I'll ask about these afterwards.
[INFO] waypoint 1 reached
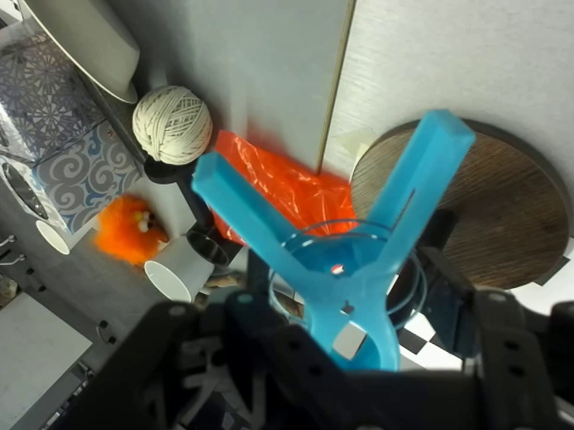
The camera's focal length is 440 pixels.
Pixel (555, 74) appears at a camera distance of 277 millimetres.
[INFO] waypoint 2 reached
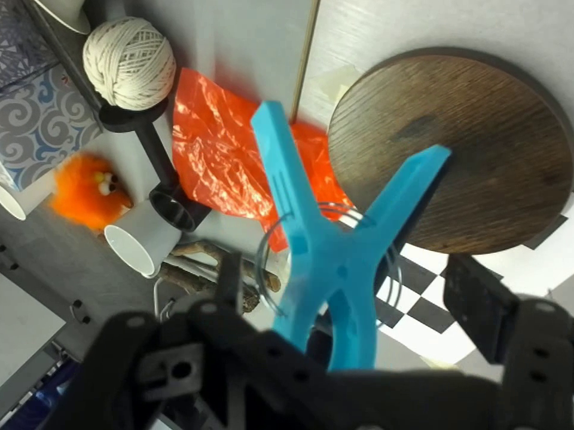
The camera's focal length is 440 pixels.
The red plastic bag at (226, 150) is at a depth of 419 millimetres.
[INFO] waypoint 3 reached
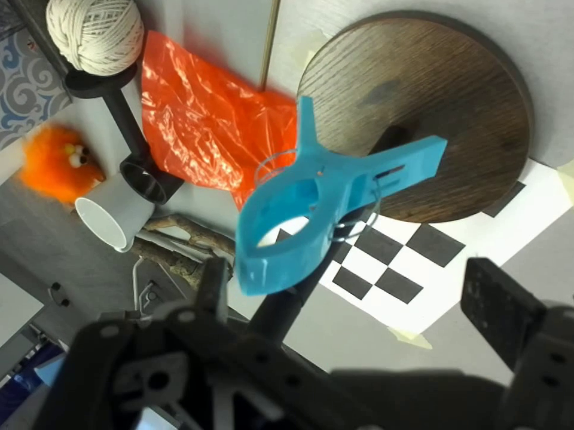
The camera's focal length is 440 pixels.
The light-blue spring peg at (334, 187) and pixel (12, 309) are 5489 millimetres apart.
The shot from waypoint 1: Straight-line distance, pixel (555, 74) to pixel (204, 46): 276 millimetres.
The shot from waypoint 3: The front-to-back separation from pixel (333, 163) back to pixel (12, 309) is 4441 millimetres.
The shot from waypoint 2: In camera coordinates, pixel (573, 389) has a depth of 88 millimetres.
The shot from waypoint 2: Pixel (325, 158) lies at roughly 376 millimetres from the camera.
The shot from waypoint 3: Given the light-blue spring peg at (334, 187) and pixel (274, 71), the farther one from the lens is pixel (274, 71).
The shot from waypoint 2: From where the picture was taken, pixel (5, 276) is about 4938 millimetres away.
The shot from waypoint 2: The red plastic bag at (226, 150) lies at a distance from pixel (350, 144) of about 134 millimetres.
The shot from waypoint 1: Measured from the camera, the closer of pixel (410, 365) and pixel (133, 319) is pixel (410, 365).
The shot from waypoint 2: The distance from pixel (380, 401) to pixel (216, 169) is 374 millimetres.
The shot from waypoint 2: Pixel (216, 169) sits 442 millimetres from the camera.
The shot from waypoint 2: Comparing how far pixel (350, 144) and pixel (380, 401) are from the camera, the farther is pixel (350, 144).
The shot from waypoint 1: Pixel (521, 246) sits 345 millimetres from the camera.
